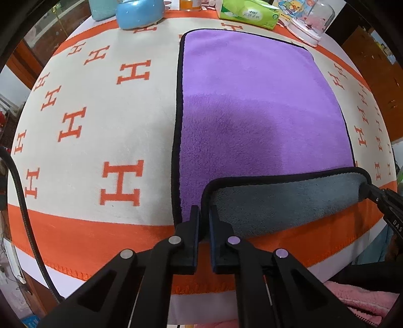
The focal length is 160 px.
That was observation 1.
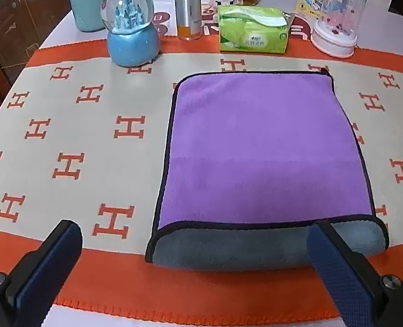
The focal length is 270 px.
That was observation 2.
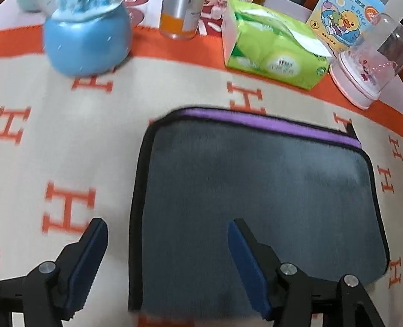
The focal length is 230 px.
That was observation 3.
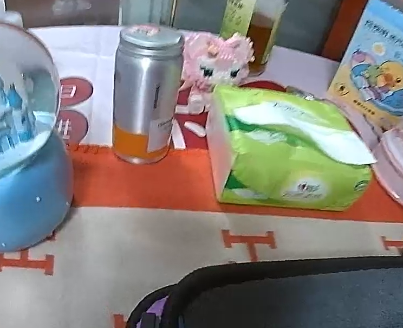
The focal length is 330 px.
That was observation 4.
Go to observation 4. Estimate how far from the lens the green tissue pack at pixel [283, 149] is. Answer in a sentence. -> From where the picture was taken, the green tissue pack at pixel [283, 149] is about 25.2 cm away.
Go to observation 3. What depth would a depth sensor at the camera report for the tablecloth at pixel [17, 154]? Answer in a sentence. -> From the lens, the tablecloth at pixel [17, 154] is about 16.8 cm away.
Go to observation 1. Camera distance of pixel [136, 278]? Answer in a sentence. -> The estimated depth of pixel [136, 278] from the camera is 6.0 cm.
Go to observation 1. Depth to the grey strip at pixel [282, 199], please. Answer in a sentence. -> From where the picture was taken, the grey strip at pixel [282, 199] is about 13.7 cm away.
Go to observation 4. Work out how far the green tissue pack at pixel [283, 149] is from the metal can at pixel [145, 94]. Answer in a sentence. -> Going straight from the green tissue pack at pixel [283, 149] to the metal can at pixel [145, 94] covers 11.3 cm.
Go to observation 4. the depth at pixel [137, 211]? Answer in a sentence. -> Pixel [137, 211] is at a depth of 25.8 cm.
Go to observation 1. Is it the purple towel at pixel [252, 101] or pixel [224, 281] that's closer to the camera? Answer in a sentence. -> Measured from the camera, the closer of the purple towel at pixel [252, 101] and pixel [224, 281] is pixel [224, 281].
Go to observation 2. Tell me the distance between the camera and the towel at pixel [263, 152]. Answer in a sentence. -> The estimated depth of the towel at pixel [263, 152] from the camera is 36.7 cm.
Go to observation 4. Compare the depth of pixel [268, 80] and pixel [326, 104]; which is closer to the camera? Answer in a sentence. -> Between pixel [268, 80] and pixel [326, 104], the lens is nearest to pixel [326, 104].
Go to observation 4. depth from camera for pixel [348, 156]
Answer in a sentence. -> The camera sees pixel [348, 156] at a depth of 26.3 cm.
